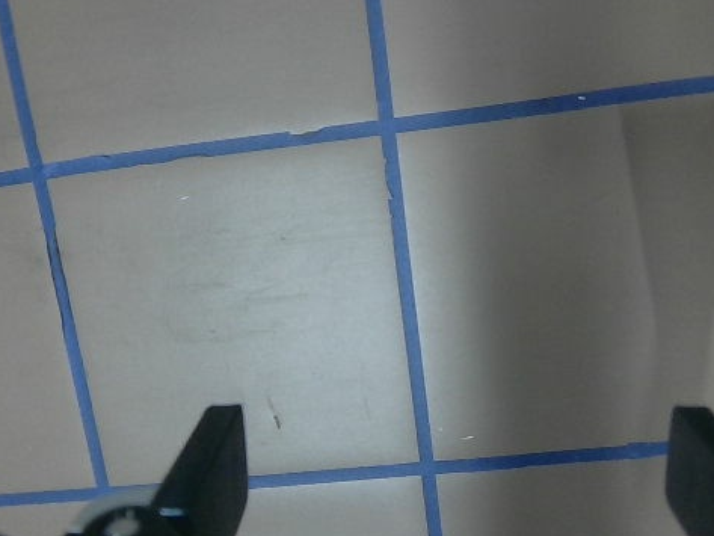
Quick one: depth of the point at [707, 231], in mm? 431
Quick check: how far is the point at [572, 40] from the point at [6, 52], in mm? 362
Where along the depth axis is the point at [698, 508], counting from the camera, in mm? 126
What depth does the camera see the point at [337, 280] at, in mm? 473
